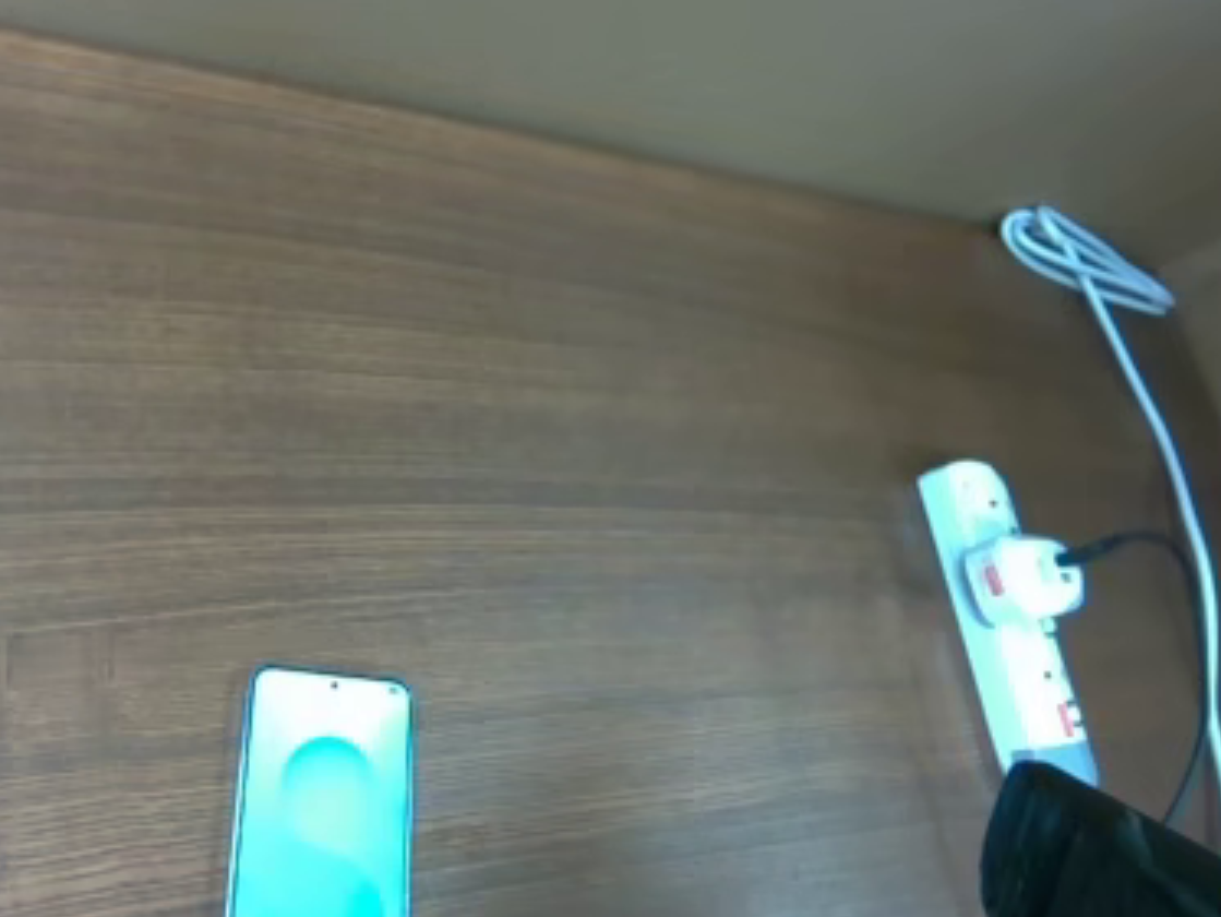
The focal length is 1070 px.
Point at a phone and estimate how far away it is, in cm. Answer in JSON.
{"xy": [322, 843], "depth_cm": 40.7}
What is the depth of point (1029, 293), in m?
0.83
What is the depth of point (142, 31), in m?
0.51
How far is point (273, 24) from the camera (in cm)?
51.8
